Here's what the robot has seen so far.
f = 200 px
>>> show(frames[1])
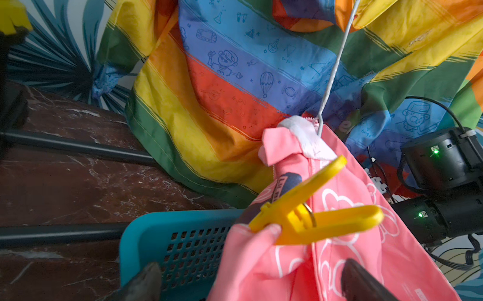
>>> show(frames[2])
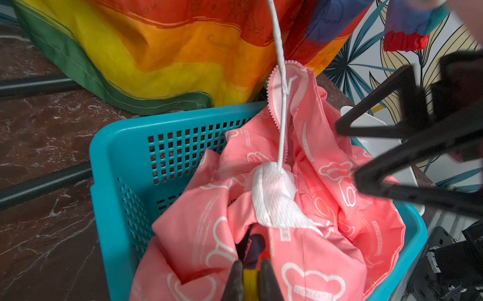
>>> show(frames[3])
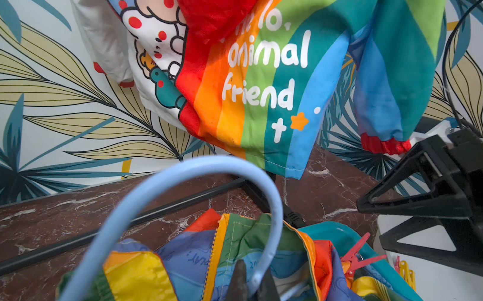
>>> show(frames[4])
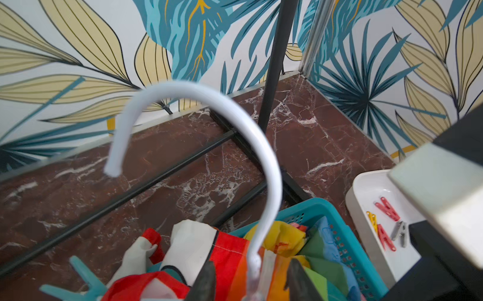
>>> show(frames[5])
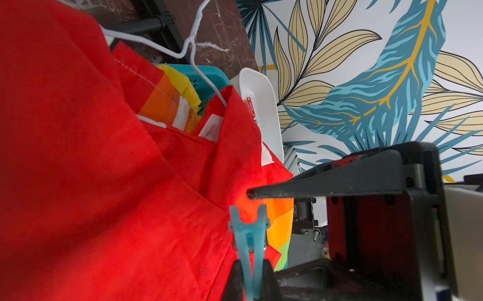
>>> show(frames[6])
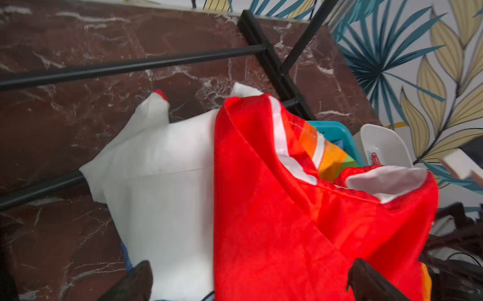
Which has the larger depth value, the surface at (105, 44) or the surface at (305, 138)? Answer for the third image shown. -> the surface at (105, 44)
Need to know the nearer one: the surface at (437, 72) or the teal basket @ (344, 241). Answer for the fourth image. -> the teal basket @ (344, 241)
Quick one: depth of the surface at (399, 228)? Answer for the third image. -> 0.214 m
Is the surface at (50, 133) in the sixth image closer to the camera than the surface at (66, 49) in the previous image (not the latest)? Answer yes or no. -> no
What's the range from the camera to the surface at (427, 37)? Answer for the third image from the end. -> 0.448 m
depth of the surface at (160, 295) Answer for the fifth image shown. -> 0.134 m
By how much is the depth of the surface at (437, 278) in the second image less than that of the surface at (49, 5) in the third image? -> 0.071 m
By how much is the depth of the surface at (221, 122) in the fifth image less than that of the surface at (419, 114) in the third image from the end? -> 0.289 m
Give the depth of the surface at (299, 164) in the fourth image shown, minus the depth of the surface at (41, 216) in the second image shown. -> 0.293 m
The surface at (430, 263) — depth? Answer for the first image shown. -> 0.176 m
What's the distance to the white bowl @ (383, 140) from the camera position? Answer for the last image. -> 0.536 m
